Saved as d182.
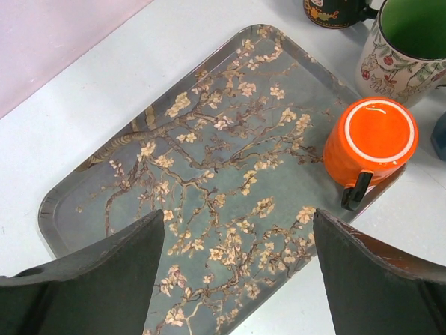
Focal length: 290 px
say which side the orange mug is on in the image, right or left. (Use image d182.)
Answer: right
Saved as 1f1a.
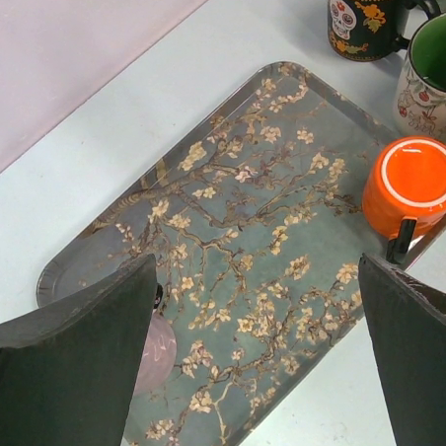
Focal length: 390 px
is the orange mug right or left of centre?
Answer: right
